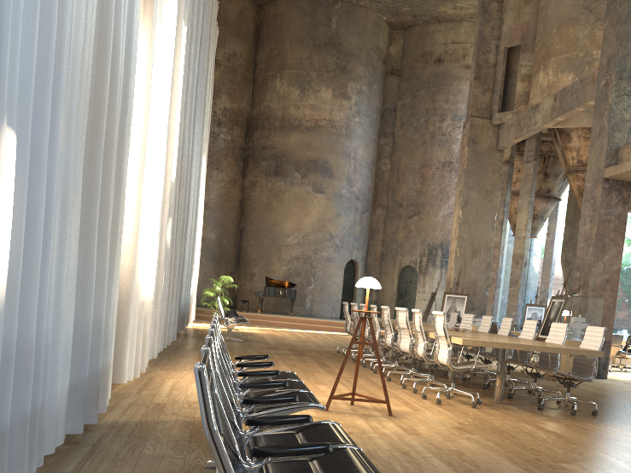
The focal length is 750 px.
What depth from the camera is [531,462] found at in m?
5.23

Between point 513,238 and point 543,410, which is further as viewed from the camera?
point 513,238

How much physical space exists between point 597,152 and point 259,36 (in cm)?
1713

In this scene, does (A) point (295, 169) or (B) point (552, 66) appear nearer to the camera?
(B) point (552, 66)

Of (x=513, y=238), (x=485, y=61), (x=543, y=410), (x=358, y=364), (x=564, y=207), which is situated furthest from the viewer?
(x=564, y=207)

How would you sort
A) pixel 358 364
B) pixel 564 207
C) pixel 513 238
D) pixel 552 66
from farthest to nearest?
1. pixel 564 207
2. pixel 513 238
3. pixel 552 66
4. pixel 358 364

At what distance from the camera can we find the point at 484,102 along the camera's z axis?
2187cm

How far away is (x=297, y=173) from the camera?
90.6 ft

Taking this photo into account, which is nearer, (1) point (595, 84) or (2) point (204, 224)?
(1) point (595, 84)

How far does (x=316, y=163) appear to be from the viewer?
90.7 ft

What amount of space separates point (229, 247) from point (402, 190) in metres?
6.91

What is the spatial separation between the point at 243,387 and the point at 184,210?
30.0 ft

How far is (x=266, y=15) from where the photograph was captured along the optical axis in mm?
29021

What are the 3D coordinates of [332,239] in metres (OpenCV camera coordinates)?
(0.62, 0.13, 27.65)

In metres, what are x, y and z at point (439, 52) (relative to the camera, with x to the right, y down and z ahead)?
(4.56, -6.64, 28.93)

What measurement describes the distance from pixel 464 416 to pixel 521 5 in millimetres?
16722

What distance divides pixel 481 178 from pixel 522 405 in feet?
44.4

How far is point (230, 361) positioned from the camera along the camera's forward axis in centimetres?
592

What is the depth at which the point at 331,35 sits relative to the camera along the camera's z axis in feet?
92.0

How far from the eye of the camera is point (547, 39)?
1944 cm

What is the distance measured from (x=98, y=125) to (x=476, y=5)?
2484cm

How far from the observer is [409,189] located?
28903 mm

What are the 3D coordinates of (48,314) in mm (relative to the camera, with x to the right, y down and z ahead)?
(-1282, 376, 3613)
